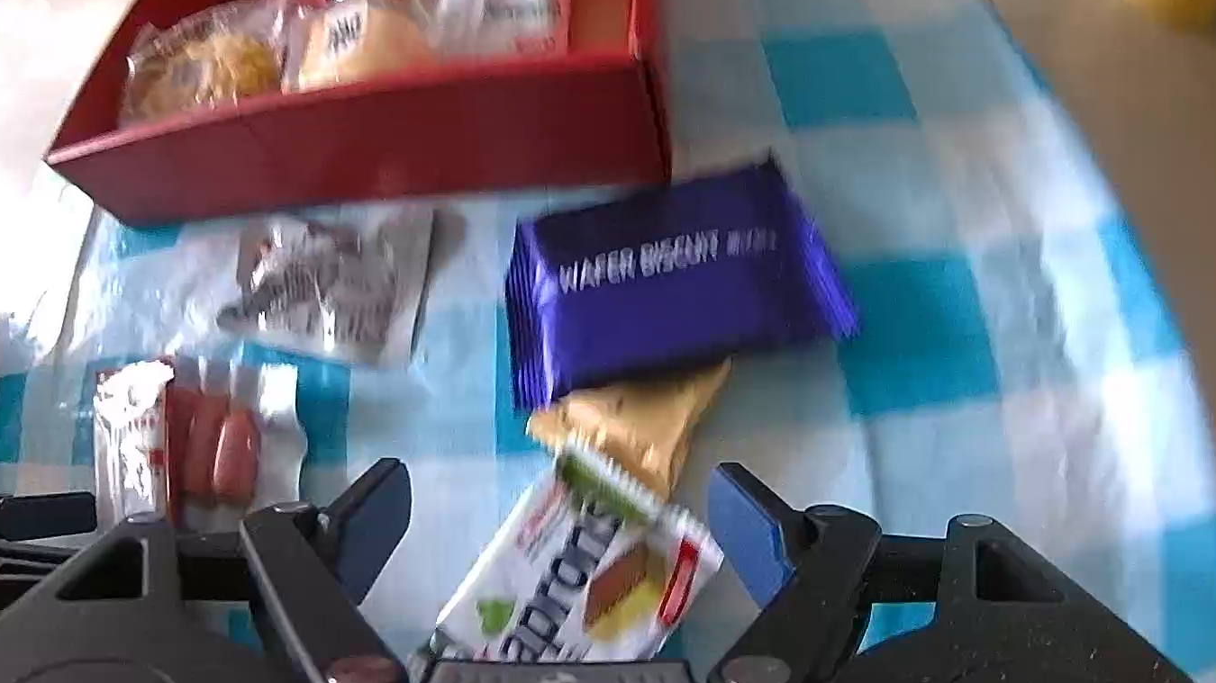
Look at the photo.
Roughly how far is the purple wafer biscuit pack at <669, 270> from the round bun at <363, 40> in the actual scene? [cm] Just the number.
15.0
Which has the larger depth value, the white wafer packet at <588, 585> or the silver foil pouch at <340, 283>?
silver foil pouch
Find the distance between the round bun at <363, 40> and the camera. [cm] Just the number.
24.0
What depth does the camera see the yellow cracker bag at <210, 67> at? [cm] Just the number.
26.6
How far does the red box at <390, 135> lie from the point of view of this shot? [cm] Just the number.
22.2
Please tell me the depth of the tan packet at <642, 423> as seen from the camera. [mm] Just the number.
195
